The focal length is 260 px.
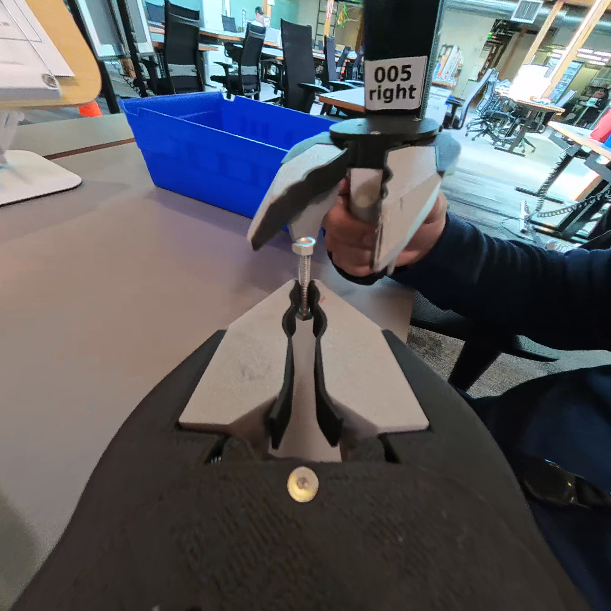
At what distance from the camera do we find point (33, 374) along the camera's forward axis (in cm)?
17.8

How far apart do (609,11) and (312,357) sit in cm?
902.8

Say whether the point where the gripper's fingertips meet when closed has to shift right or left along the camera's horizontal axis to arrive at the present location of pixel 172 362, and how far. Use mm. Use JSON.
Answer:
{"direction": "left", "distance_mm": 102}

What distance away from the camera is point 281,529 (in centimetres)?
4.4

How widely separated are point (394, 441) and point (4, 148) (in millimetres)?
569

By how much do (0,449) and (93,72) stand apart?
0.417m

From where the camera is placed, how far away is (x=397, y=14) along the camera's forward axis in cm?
14.6

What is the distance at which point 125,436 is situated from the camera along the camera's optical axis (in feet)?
0.201

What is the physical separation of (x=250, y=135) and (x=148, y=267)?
35.0cm

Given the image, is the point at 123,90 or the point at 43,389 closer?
the point at 43,389

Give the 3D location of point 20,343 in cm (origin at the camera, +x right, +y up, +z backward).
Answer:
(-21.3, -2.9, -19.1)

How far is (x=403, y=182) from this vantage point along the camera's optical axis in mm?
119

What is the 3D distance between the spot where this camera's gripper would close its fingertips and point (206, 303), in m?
0.133

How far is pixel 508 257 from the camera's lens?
0.286m

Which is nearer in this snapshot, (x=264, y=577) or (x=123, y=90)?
(x=264, y=577)

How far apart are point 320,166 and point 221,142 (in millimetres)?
221

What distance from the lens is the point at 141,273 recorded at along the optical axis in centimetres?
26.1

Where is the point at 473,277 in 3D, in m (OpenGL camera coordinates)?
(0.183, 0.031, -0.280)

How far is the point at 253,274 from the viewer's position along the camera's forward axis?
285 mm

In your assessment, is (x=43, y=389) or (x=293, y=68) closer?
(x=43, y=389)

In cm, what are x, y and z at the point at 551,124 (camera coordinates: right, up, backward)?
(257.2, 189.2, -268.5)

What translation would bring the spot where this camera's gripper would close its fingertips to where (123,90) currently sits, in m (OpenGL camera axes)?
(-2.324, 2.738, -3.130)

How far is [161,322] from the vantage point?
0.223 meters

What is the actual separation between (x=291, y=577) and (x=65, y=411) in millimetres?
200

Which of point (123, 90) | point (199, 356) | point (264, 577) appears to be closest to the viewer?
point (264, 577)

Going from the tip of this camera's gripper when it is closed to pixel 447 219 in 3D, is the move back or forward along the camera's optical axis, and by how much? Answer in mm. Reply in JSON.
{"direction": "forward", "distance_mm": 108}

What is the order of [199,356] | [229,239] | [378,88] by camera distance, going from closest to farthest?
1. [199,356]
2. [378,88]
3. [229,239]
